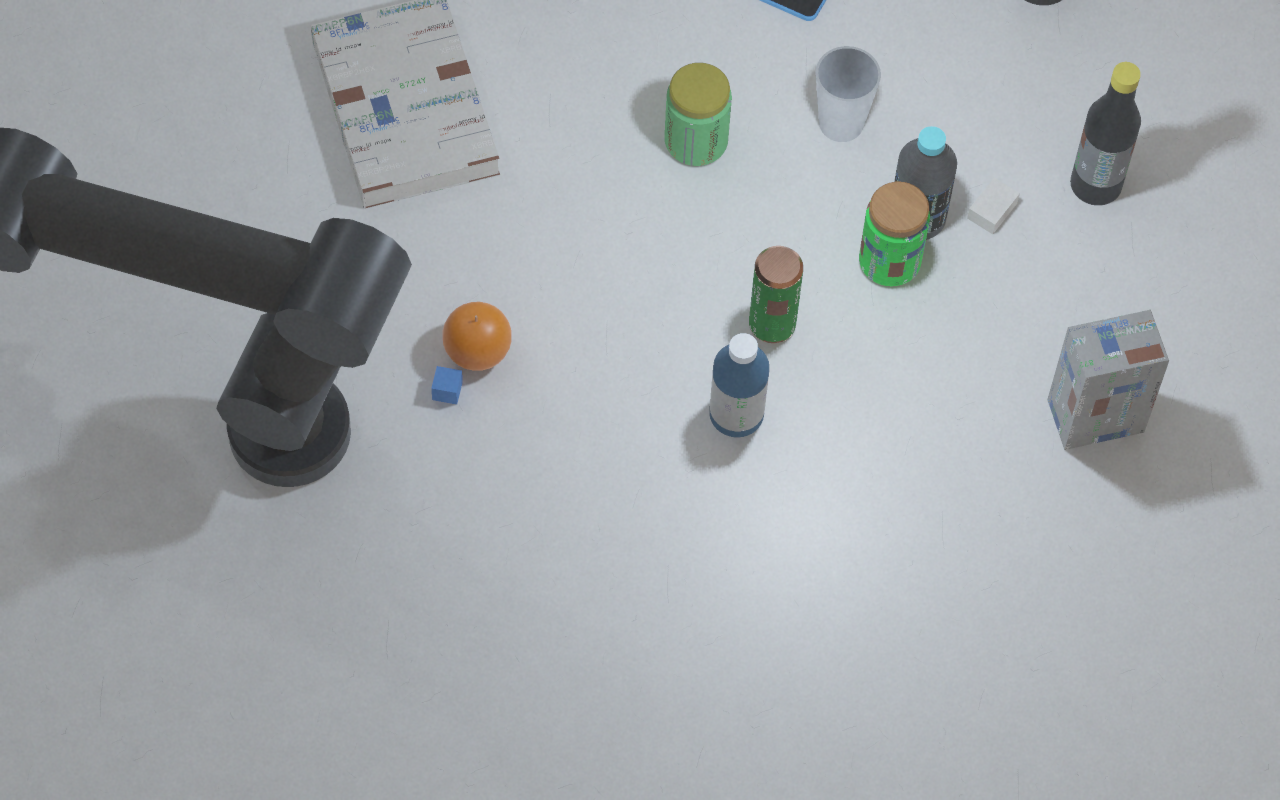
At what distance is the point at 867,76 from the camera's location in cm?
377.3

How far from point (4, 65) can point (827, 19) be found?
0.957 meters

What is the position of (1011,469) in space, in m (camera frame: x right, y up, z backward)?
(0.406, -0.076, -3.631)

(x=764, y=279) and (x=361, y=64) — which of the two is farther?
(x=361, y=64)

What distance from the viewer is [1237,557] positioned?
3.589 m

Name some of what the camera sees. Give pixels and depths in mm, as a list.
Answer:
- book (404,101): 3789 mm

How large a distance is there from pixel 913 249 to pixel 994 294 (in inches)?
5.03

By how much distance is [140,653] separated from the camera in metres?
3.512

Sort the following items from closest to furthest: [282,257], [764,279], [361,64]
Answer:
1. [282,257]
2. [764,279]
3. [361,64]

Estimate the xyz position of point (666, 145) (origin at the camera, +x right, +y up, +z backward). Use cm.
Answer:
(3.0, 29.1, -379.9)

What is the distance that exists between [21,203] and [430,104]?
0.600 m

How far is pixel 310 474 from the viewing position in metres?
3.585

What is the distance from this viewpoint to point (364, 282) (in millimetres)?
3244

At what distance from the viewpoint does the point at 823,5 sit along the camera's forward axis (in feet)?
12.797

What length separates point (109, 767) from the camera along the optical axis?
345.3 cm

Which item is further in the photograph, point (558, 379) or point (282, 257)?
point (558, 379)

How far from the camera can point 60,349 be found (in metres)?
3.675

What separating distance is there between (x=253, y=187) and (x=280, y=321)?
1.784 feet
